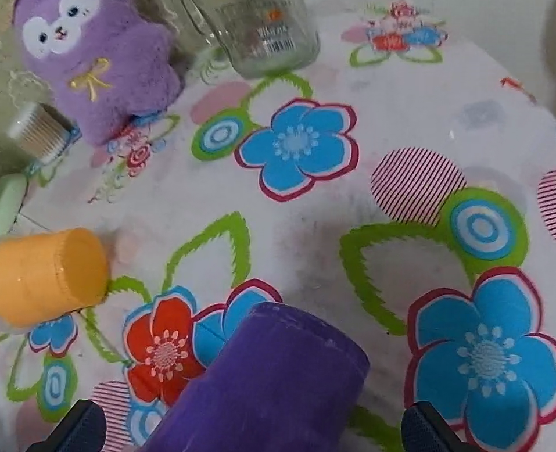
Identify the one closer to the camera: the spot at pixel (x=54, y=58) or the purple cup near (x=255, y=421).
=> purple cup near (x=255, y=421)
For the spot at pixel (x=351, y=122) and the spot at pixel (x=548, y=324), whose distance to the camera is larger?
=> spot at pixel (x=351, y=122)
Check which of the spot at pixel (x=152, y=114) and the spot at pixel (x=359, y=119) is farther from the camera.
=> spot at pixel (x=152, y=114)
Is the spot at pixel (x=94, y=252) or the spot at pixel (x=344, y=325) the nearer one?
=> spot at pixel (x=344, y=325)
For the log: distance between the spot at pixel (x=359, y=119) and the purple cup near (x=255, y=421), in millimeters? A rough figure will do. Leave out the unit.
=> 196
